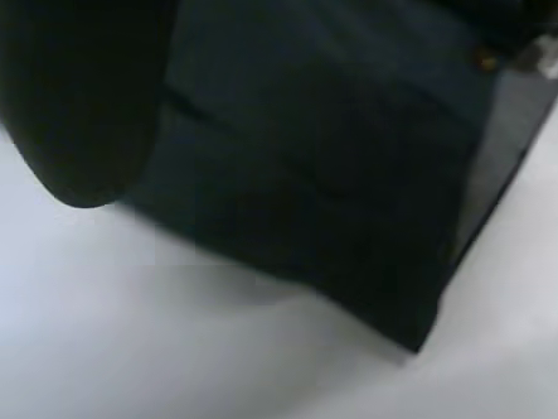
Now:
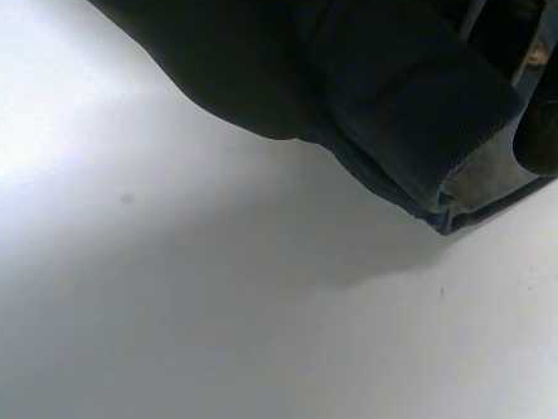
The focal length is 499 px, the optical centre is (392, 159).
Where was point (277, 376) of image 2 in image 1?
out of view
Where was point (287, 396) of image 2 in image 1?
out of view
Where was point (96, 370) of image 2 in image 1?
out of view
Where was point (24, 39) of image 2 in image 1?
out of view
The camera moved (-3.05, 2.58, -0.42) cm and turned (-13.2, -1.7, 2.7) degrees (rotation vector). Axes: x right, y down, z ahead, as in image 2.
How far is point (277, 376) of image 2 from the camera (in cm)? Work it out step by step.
In image 1: out of view, so can't triangulate
Estimated depth ≈ 14.1 cm
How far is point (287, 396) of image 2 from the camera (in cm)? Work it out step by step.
In image 1: out of view, so can't triangulate
Estimated depth ≈ 14.0 cm
